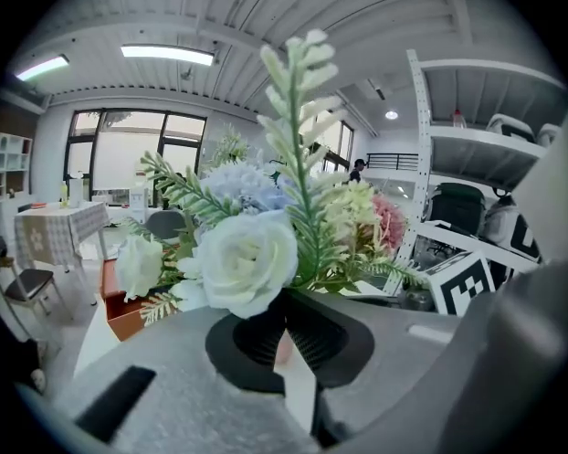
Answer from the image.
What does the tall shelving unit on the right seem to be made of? It looks like it's made of white-painted metal.
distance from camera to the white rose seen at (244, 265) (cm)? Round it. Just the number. 8
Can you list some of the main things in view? Flowers, green fronds, a table, chairs, shelves, windows, ceiling lights
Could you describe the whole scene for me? A bunch of flowers and green fronds fills the middle of the view, just beyond a grey gripper with a dark opening. Behind it is a bright room with a high ribbed ceiling, strip lights and large windows. A table with a checked cloth and a chair stand on the left, and shelves holding various items rise on the right.
